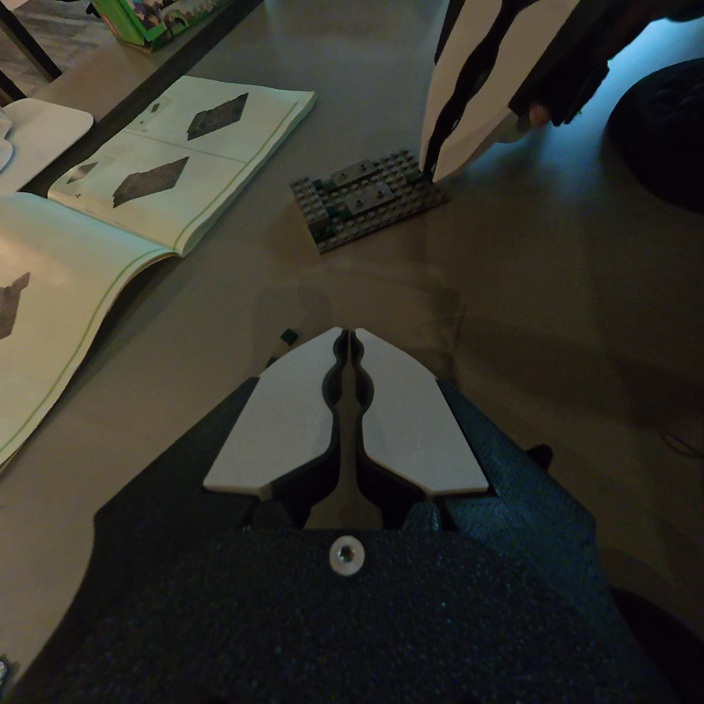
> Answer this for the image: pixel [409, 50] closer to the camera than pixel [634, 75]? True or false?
false
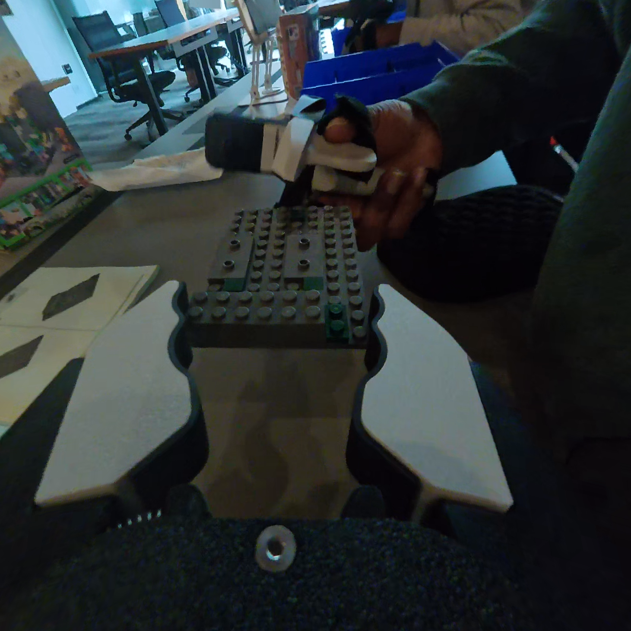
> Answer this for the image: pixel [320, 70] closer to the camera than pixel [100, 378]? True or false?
false
